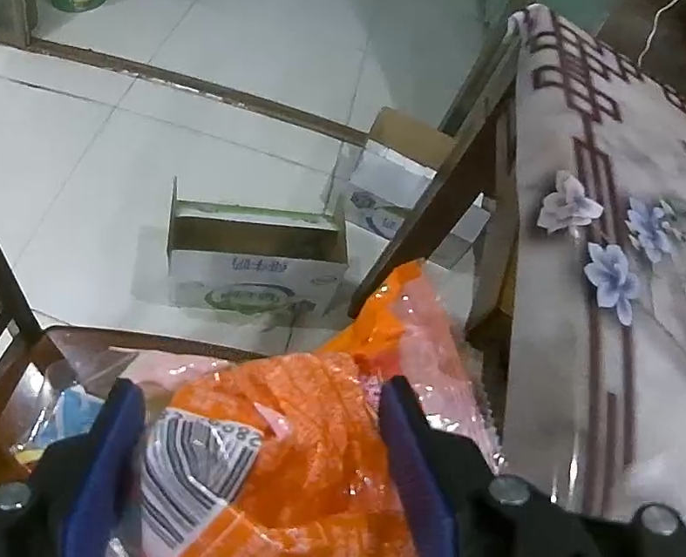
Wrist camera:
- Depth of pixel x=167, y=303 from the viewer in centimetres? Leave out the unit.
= 102.7
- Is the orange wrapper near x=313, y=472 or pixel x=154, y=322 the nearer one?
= orange wrapper near x=313, y=472
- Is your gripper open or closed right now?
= My gripper is open, with its two fingers spread apart around the package.
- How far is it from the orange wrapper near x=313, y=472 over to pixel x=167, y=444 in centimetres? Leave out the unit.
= 3.1
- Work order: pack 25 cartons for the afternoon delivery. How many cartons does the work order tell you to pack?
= 25 cartons
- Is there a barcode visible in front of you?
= Yes, there is
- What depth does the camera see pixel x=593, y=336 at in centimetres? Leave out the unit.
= 32.0
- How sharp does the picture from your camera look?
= Somewhat soft and grainy
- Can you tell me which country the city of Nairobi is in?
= Nairobi is in Kenya.
